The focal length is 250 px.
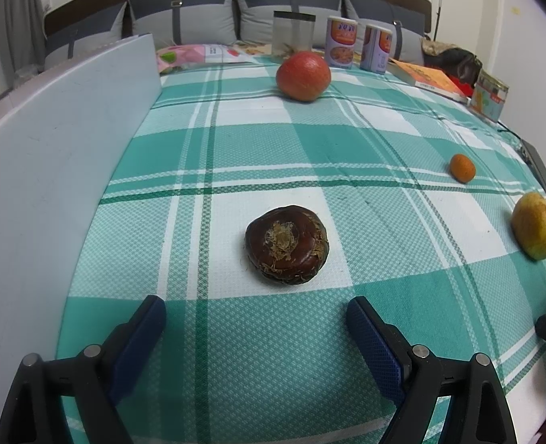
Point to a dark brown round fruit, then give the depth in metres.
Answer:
(286,244), 0.114 metres

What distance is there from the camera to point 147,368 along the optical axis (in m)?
0.089

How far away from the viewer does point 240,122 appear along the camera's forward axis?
0.778 ft

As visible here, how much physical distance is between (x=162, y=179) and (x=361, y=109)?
257 mm

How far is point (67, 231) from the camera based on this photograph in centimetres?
11.4

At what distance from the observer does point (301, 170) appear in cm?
18.6

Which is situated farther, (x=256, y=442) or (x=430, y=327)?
(x=430, y=327)

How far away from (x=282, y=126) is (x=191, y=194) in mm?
123

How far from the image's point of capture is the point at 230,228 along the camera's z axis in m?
0.146

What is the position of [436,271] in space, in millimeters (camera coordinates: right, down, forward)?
(105, 30, 131)

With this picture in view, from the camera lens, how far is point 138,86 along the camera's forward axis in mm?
222

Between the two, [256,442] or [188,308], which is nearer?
[256,442]

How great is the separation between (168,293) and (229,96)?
0.868 feet

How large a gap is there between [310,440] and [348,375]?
0.035 metres

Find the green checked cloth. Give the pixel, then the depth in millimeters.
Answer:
(257,148), 205 millimeters

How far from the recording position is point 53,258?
0.318ft

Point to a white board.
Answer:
(17, 208)

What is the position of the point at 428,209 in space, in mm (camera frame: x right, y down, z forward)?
(124, -11, 169)

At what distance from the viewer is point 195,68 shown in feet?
1.302

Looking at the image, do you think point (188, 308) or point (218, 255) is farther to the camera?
point (218, 255)
